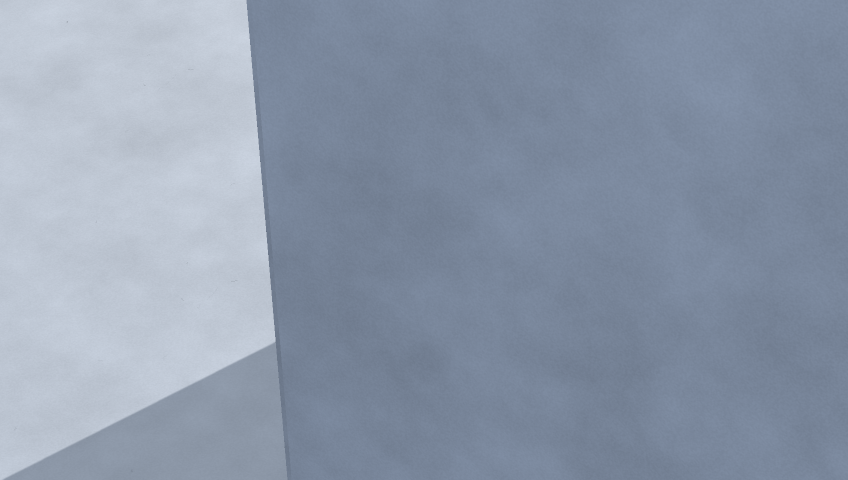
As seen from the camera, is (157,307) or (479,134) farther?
(157,307)

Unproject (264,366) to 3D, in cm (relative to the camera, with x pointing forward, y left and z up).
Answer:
(108.8, 6.4, -5.1)

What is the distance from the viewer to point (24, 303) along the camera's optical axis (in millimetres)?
1125

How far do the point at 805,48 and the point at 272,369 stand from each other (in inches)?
15.64

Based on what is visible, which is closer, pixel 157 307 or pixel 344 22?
pixel 344 22

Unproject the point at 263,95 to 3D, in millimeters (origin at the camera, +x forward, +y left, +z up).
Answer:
(859, 51, 46)

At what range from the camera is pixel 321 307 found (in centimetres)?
90.2

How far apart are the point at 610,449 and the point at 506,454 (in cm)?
4.2

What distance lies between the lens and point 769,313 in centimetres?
80.2

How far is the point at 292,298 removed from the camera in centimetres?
90.6

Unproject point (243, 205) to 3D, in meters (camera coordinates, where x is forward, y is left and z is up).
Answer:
(1.175, 0.079, 0.015)

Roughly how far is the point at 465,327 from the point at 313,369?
7.3 centimetres

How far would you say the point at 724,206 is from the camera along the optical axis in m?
0.788

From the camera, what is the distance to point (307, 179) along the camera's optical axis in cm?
87.0

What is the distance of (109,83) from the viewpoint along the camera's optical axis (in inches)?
49.32

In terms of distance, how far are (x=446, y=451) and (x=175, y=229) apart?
287 millimetres

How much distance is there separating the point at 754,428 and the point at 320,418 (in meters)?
0.172

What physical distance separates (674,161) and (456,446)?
0.163 metres

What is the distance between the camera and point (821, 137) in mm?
756

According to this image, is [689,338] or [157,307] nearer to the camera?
[689,338]

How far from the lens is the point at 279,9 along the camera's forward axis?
0.834m
